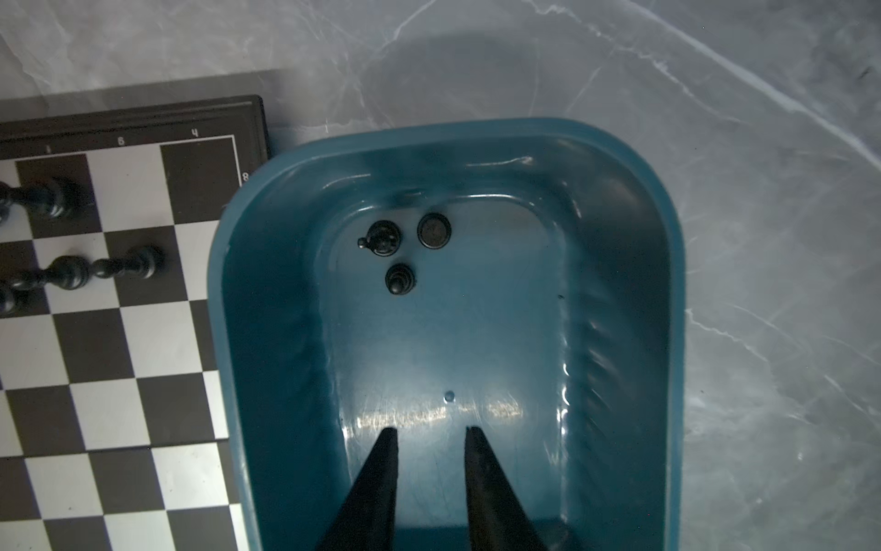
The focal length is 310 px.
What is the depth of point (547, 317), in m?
0.17
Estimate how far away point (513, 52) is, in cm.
15.7
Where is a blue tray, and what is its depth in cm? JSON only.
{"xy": [537, 322], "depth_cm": 17.2}
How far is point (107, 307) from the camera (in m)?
0.16
